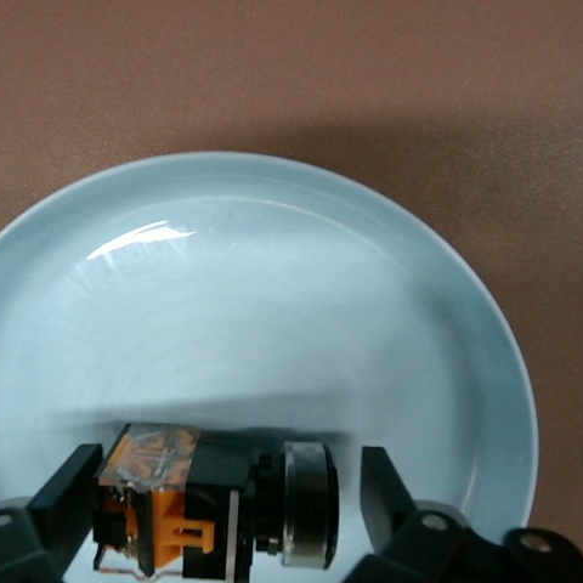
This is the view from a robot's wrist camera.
To aim at the light blue plate at 233,279, where should the TCP go, across and up or down? Reply in plain English.
Answer:
The gripper is lined up with the light blue plate at 233,279 once it moves 0.1in right and 2.7in up.
Is the tool tip left of the orange switch at 167,527?
Answer:
No.
